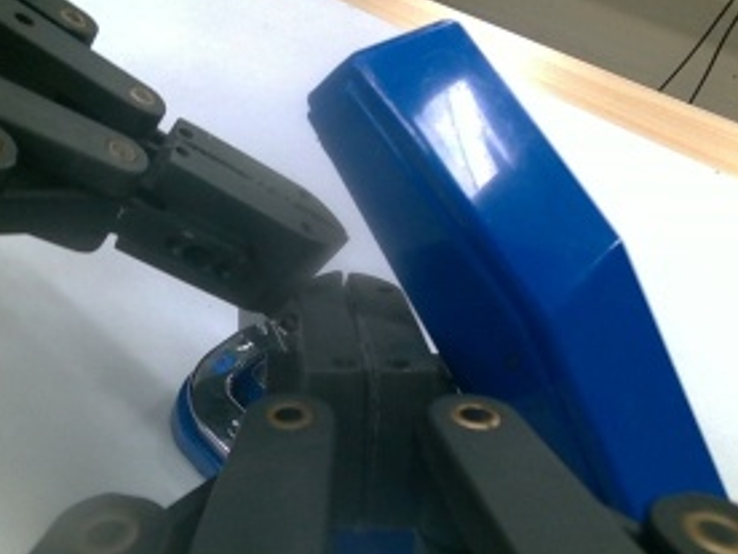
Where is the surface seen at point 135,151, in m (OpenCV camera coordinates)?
(-0.040, -0.022, 0.095)

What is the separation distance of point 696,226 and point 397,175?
0.190 metres

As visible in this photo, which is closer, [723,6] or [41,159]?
[41,159]

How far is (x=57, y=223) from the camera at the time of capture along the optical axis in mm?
89

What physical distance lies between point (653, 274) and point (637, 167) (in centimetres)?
6.4

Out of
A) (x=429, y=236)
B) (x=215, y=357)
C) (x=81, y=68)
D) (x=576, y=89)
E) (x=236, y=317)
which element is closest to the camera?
(x=429, y=236)

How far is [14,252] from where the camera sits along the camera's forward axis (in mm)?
167

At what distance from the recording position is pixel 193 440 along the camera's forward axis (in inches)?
5.01

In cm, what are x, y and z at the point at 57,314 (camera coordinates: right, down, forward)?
(-8.8, 1.1, 15.4)

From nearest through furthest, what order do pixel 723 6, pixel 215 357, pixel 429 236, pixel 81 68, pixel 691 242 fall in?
pixel 429 236, pixel 81 68, pixel 215 357, pixel 691 242, pixel 723 6

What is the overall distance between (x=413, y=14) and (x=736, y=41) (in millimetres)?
1049

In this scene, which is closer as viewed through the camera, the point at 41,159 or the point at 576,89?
the point at 41,159

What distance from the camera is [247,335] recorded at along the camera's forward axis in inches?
5.42

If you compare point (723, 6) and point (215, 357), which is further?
point (723, 6)

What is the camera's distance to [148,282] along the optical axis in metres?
0.168

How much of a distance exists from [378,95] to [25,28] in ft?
0.224

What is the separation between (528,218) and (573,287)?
0.033ft

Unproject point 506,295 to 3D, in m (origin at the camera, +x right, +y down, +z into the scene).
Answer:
(0.016, 0.002, 0.072)

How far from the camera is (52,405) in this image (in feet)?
0.444

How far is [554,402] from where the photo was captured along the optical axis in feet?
0.243

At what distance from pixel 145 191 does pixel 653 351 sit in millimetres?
82

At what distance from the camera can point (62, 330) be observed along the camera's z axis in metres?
0.151

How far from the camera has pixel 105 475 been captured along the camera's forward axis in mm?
126
